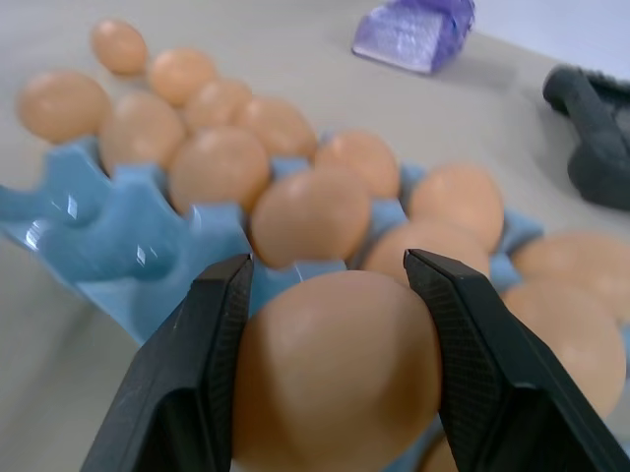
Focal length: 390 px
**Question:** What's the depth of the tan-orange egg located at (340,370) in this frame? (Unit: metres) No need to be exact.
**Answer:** 0.07 metres or so.

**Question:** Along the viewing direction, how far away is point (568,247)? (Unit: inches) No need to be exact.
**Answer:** Depth: 6 inches.

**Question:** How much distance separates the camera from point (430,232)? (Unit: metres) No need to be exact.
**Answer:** 0.14 metres.

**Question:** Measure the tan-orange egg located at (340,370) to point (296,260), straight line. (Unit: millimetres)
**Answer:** Close to 70 millimetres.

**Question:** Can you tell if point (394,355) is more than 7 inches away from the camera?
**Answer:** no

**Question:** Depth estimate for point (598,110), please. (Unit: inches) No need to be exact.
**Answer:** Around 12 inches.

